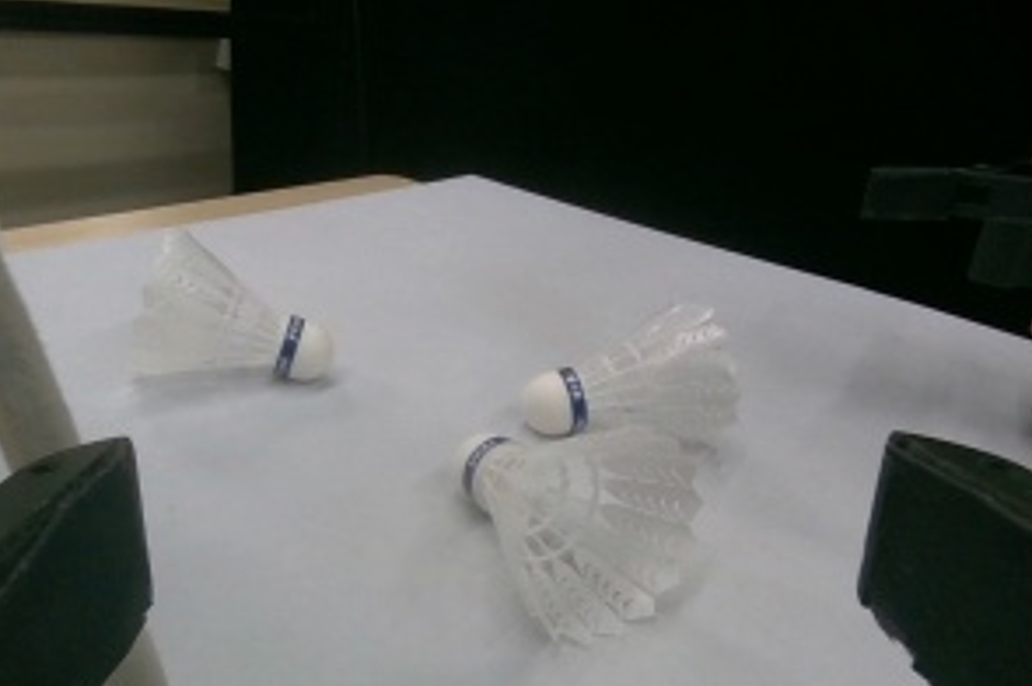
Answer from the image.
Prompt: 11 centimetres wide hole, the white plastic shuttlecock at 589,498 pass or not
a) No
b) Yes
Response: b) Yes

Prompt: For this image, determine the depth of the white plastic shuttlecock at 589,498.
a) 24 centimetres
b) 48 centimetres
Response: a) 24 centimetres

